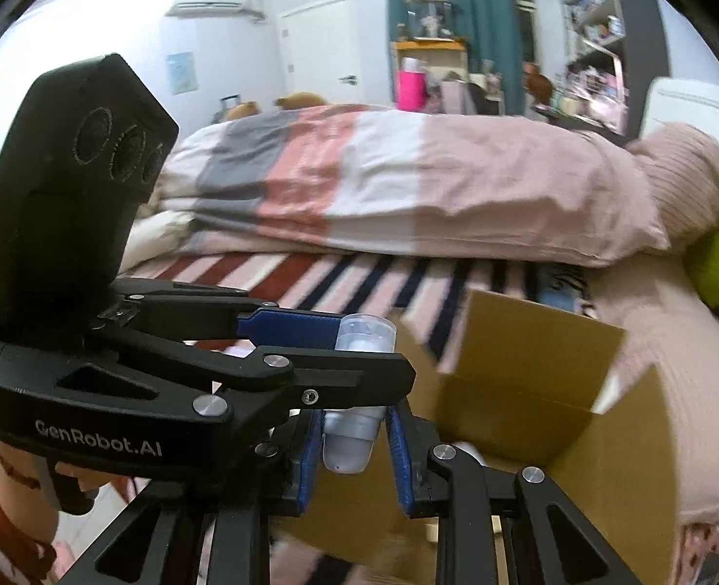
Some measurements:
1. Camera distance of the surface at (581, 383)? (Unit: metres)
0.172
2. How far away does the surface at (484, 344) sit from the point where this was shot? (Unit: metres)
0.201
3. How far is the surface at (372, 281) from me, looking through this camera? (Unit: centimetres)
51.0
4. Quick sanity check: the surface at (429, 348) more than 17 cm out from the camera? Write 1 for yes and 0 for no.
1
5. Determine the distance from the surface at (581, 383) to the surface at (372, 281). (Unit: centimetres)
37.7
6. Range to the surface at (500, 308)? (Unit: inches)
7.5
